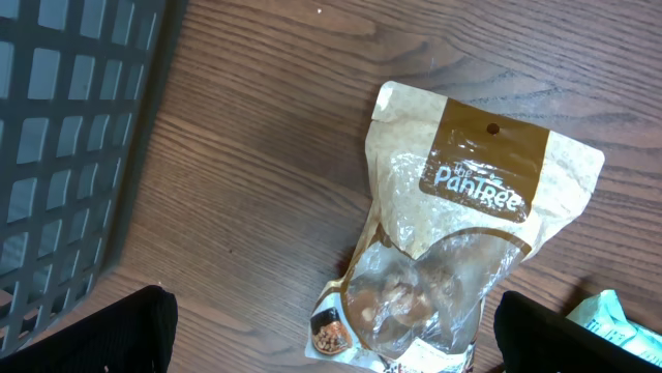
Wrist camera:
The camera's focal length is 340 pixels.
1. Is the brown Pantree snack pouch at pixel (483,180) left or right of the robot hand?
right
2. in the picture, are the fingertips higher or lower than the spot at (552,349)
higher
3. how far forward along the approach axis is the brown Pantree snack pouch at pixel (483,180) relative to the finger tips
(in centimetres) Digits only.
12.2
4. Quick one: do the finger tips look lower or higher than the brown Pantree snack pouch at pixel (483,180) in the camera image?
lower
